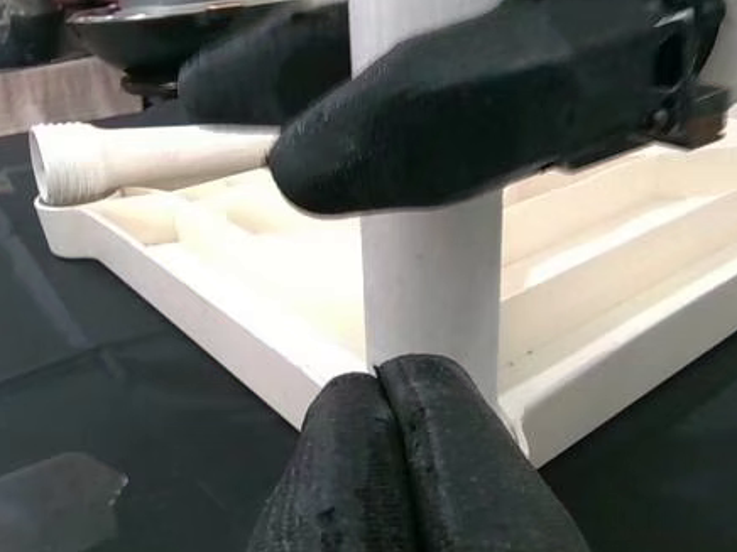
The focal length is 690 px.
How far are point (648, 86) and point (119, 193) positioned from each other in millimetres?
363

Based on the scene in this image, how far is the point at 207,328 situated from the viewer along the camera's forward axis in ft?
1.016

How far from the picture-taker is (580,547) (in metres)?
0.061

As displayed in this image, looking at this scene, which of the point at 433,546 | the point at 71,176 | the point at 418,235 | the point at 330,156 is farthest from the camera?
the point at 71,176

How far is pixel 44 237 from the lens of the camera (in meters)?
0.465

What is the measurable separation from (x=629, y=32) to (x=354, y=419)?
0.080 meters

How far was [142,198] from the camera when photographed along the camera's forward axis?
0.416 meters

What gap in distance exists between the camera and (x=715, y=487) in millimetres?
237

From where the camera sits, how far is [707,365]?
1.000ft

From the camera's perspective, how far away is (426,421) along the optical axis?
7.2 cm

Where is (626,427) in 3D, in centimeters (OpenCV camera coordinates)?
(10.0, 5.9, 26.6)

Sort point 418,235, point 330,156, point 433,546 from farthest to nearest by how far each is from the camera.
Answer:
point 418,235
point 330,156
point 433,546

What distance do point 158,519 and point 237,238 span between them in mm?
179

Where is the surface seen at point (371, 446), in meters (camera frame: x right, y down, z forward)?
(0.000, 0.018, 0.070)

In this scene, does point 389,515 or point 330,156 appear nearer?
point 389,515

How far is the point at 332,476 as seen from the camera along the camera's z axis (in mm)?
65

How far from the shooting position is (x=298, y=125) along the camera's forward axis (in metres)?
0.106

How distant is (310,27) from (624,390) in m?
0.183

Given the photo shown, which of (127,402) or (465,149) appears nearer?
(465,149)

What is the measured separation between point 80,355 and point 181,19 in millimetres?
915

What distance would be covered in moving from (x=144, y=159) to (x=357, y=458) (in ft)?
1.289

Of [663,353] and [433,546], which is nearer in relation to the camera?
[433,546]

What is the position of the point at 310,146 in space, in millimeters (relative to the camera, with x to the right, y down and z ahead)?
(-9, -20, 105)
